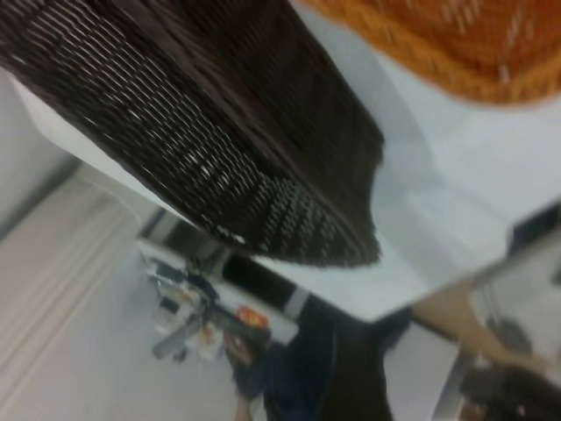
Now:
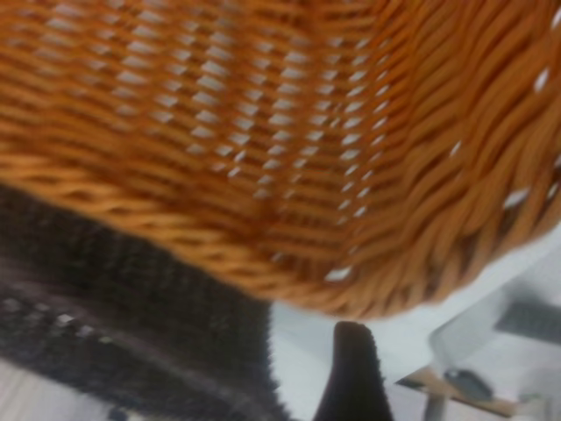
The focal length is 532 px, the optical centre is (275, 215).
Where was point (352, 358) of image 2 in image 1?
on the gripper
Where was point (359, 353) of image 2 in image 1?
on the gripper
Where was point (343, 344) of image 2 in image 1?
on the gripper
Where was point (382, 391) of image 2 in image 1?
on the gripper
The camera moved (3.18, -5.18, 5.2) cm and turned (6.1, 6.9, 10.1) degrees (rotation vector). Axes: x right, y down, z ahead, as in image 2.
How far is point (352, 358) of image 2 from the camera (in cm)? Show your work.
In image 1: it moves with the camera, so can't triangulate
Depth ≈ 10.1 cm
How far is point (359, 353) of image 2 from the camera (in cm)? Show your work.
In image 1: it moves with the camera, so can't triangulate
Depth ≈ 10.2 cm
